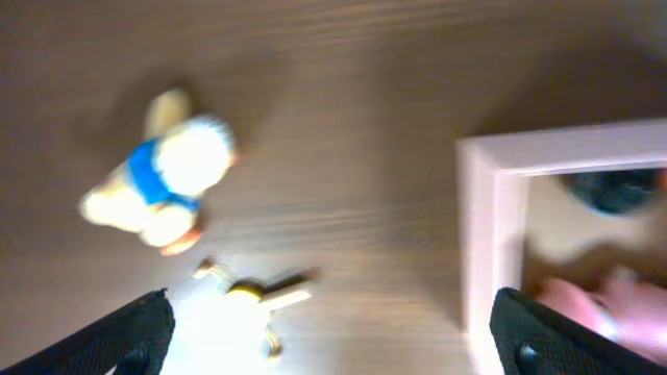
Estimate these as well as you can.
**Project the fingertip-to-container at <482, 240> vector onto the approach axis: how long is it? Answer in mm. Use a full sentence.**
The gripper's remaining advance to be level with the container at <482, 240> is 164 millimetres.

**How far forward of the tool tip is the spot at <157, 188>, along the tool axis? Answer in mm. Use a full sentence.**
The remaining forward travel before the fingers are even with the spot at <157, 188> is 143 millimetres.

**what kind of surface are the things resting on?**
they're on a dark brown surface that looks like wood.

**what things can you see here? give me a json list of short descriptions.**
["white and blue toy", "blurry white object with yellow and dark parts", "pale box with things inside", "dark round object in the box", "pink objects in the box", "two black gripper fingers"]

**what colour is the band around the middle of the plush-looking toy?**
bright blue

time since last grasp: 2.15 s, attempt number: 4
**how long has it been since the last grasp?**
2.15 s

